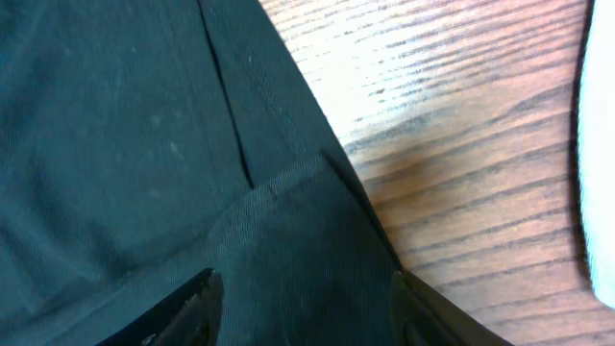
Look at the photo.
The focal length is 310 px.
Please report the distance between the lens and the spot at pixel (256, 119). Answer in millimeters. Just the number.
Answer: 137
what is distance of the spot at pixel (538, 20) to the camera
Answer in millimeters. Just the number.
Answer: 113
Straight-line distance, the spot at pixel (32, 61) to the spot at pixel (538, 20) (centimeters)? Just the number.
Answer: 22.6
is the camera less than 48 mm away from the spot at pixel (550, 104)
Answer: no
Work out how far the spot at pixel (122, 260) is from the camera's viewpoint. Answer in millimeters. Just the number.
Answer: 153
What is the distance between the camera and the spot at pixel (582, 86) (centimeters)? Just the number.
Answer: 10.7
